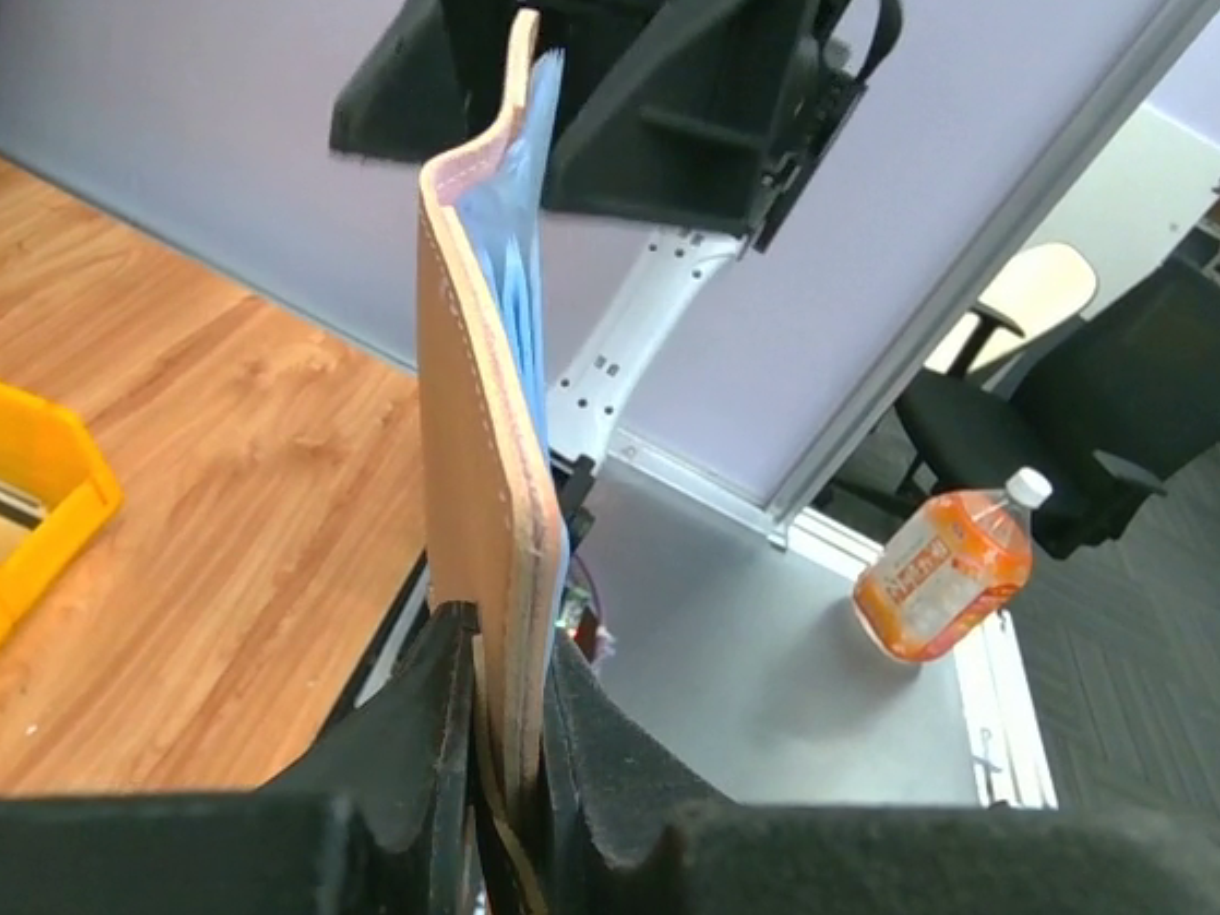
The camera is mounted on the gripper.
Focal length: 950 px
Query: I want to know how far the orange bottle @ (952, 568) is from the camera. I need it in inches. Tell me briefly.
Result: The orange bottle @ (952, 568) appears at a camera distance of 31.8 in.
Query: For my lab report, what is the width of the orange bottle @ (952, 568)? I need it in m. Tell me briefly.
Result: For the orange bottle @ (952, 568), the width is 0.103 m.
